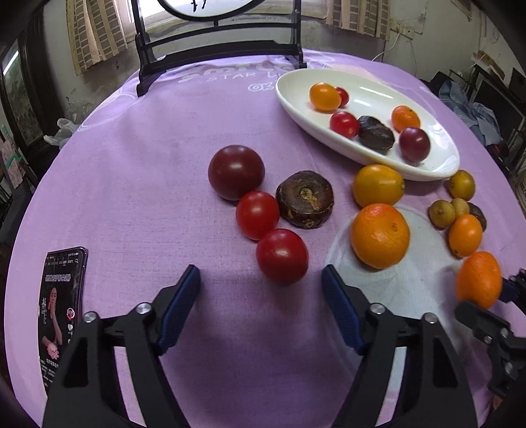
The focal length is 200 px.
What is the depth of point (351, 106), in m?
0.233
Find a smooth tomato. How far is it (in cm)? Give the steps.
Location: (282, 256)
Edge pixels: (273, 229), (291, 283)
Size in pixels = √((291 - 273)² + (283 - 229)²) = 57 px
Physical size ≈ 3.2 cm
Depth = focal length · physical size / size in pixels = 200 · 3.2 / 57 = 11.2 cm
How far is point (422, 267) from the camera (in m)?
0.117
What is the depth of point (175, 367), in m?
0.090
